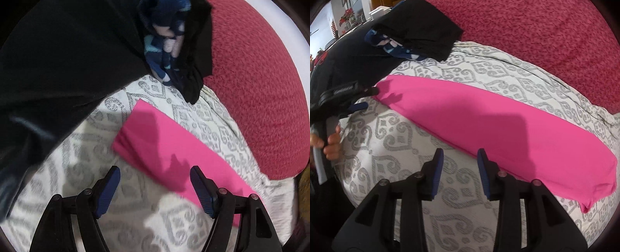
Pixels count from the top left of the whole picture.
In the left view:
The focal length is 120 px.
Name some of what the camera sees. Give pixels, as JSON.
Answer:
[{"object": "dark cloth", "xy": [58, 67]}]

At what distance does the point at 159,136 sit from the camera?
16.6 centimetres

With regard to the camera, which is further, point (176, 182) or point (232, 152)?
point (232, 152)

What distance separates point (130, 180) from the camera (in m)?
0.123

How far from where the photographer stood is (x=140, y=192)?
0.401ft

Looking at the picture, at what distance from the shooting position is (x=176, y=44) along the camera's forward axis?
152mm

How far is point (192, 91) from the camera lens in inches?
10.67

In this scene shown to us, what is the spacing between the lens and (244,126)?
15.83 inches

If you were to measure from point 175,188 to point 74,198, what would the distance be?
0.404 feet

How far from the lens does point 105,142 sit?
12.8 cm

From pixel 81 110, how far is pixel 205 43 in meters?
0.312

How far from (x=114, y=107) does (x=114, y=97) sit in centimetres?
2.0

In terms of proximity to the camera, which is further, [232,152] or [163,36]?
[232,152]

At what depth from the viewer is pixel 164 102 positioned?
8.95 inches

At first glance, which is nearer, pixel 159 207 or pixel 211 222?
pixel 159 207

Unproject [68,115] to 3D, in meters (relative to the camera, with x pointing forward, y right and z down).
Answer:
(0.097, -0.088, -0.021)

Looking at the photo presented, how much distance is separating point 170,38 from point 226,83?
31.2cm

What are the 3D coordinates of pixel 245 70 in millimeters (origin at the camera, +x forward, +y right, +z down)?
(280, 316, -228)
